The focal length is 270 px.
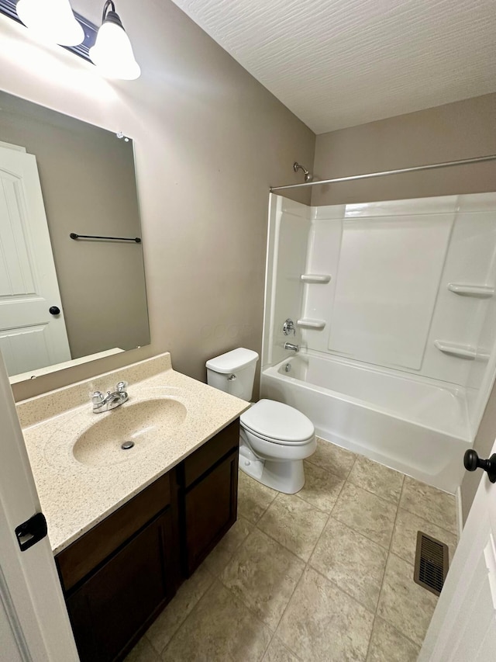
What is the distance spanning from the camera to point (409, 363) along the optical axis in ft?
7.50

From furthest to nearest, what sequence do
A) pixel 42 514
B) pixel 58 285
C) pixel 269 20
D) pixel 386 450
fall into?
pixel 386 450 → pixel 269 20 → pixel 58 285 → pixel 42 514

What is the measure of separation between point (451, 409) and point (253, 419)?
1.50m

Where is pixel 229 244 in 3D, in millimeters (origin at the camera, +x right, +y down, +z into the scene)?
(-115, -544, 1694)

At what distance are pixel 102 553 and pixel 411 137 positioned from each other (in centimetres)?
290

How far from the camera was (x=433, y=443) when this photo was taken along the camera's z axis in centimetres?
168

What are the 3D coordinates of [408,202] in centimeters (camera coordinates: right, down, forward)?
(124, -99, 207)

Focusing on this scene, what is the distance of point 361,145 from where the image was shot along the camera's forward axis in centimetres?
219

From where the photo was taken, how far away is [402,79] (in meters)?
1.61

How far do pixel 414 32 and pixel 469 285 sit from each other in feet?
5.00

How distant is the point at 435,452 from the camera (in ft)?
5.53

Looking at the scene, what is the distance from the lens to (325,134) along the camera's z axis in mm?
2324

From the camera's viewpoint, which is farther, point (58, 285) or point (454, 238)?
point (454, 238)

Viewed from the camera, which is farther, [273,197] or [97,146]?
[273,197]

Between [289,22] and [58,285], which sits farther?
[289,22]

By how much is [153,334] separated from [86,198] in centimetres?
64

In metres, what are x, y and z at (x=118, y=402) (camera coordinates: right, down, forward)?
(-0.53, 0.30, 1.11)

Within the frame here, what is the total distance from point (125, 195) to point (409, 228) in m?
2.05

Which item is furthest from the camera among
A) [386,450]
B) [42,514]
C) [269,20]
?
[386,450]

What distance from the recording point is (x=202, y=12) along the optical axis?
118cm

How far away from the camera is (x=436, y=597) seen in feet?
3.80

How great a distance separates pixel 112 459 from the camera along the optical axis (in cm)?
99

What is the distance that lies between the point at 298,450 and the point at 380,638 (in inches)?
28.6
